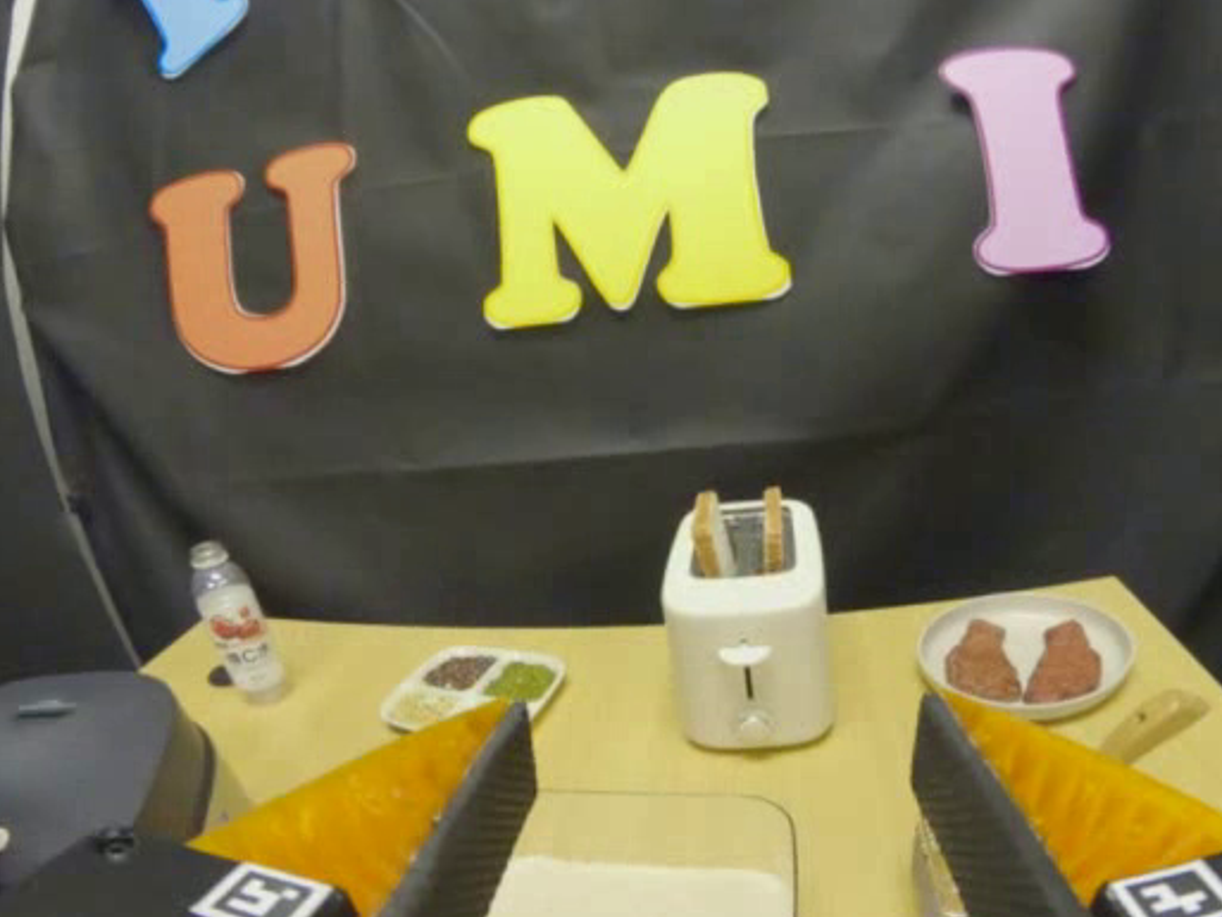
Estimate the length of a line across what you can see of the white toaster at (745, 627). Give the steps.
Real span ~ 11.9 cm
Edge pixels: (667, 635), (825, 619)
Apparent span = sqrt((825 - 667)**2 + (635 - 619)**2) = 159 px
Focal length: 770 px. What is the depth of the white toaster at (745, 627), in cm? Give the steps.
Distance = focal length * real span / apparent span = 770 * 11.9 / 159 = 57.6 cm
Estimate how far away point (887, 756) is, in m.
0.539
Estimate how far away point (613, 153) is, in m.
0.829
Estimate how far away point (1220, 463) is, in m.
0.852
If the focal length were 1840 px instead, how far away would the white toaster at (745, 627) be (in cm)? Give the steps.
Distance = focal length * real span / apparent span = 1840 * 11.9 / 159 = 137.7 cm
